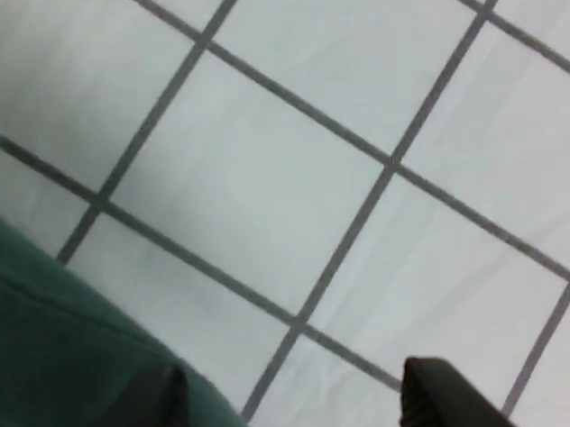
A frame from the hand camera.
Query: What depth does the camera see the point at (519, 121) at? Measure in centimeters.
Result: 18 centimeters
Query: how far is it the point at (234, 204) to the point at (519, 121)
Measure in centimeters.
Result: 6 centimeters
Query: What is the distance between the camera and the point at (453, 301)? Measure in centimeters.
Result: 17 centimeters
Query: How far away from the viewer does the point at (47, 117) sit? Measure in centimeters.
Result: 16 centimeters
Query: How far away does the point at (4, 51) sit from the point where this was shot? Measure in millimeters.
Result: 160 millimeters
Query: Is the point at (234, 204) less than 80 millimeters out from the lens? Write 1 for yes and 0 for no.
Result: 0
